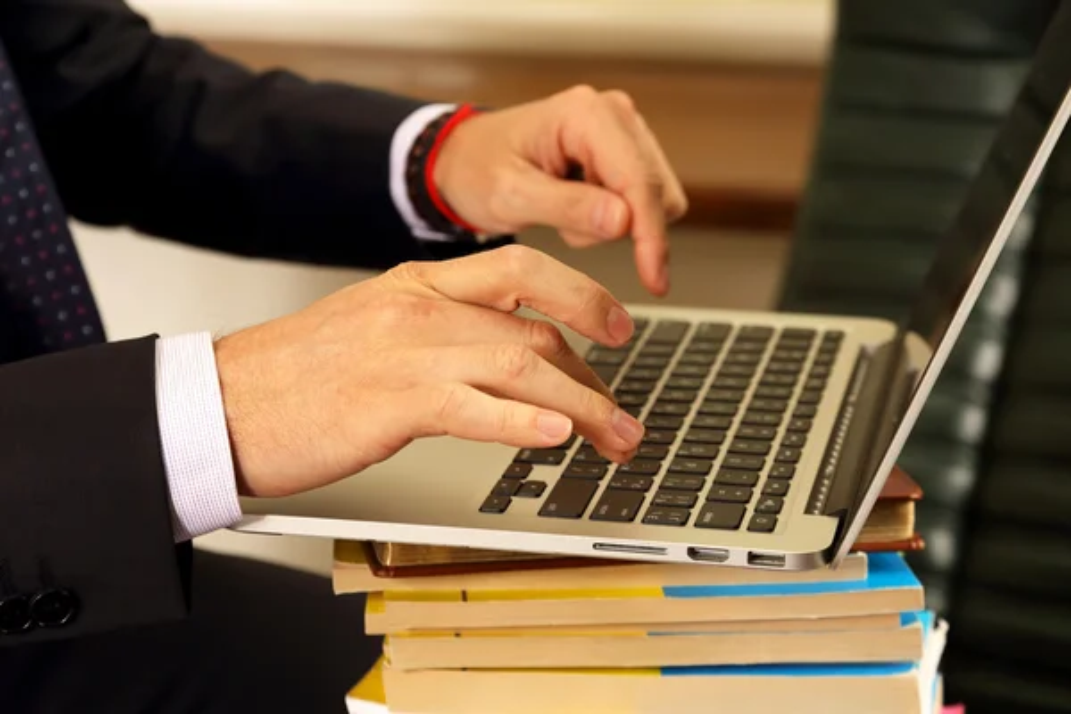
From the camera's viewpoint, the farther of the laptop keyboard and the red wristband is the red wristband.
From where the picture was taken, the blue book near (650, 602) is about 74 cm away.
When the blue book near (650, 602) is compared to the shirt cuff near (195, 438), the one with the greater longest dimension is the blue book.
The shirt cuff near (195, 438) lies at roughly 75 cm from the camera.
